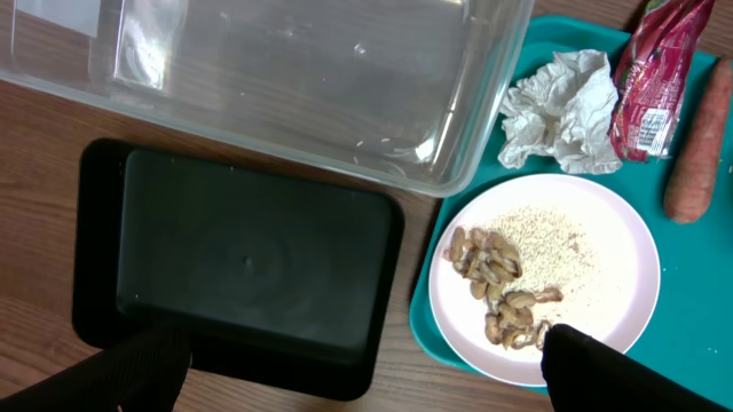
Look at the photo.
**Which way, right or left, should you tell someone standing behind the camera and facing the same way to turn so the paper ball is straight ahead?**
Right

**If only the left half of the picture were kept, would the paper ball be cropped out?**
Yes

